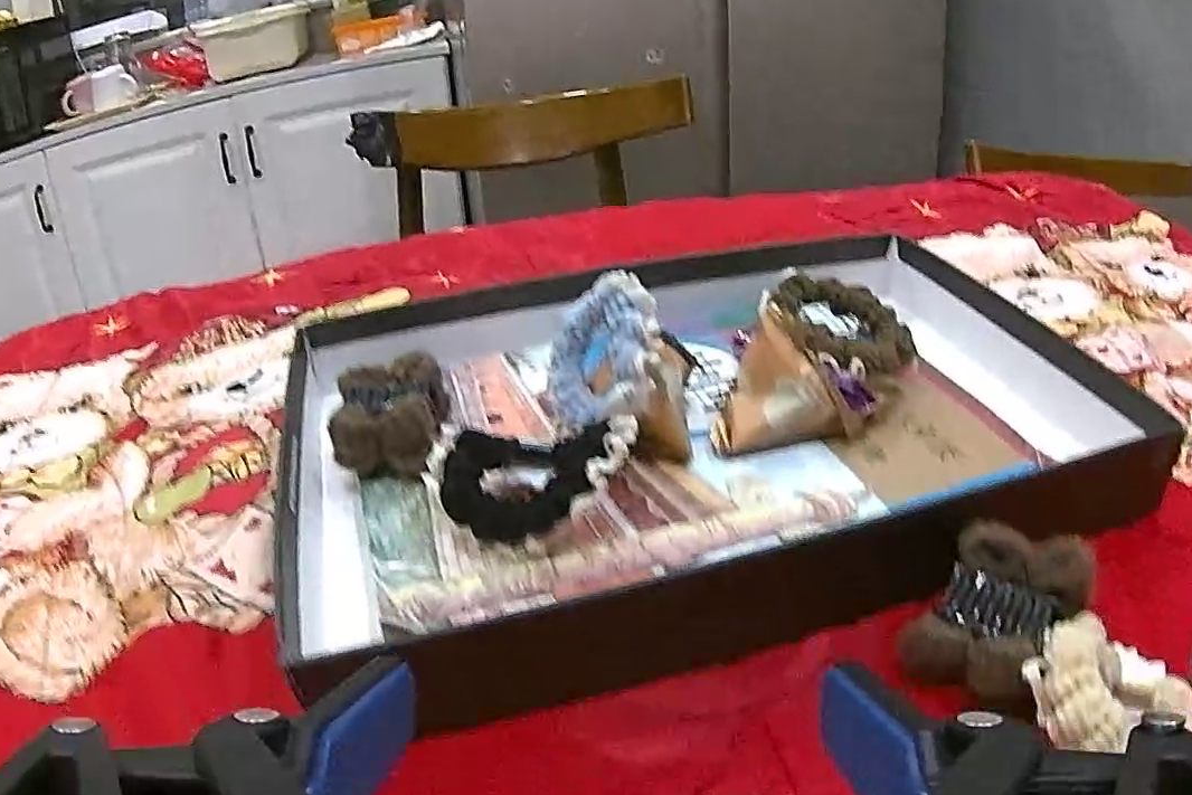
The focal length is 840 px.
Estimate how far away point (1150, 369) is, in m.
0.365
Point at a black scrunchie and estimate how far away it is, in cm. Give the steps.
Location: (499, 520)
Edge pixels: (439, 490), (591, 481)
Size in the image = sqrt((591 - 439)**2 + (490 - 481)**2) = 152 px
Actual size ~ 5.3 cm
Distance from the camera = focal length * actual size / size in the image = 840 * 5.3 / 152 = 29.3 cm
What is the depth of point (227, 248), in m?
1.607
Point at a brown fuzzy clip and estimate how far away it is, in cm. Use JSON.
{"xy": [940, 652], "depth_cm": 22.5}
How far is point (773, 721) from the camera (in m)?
0.228
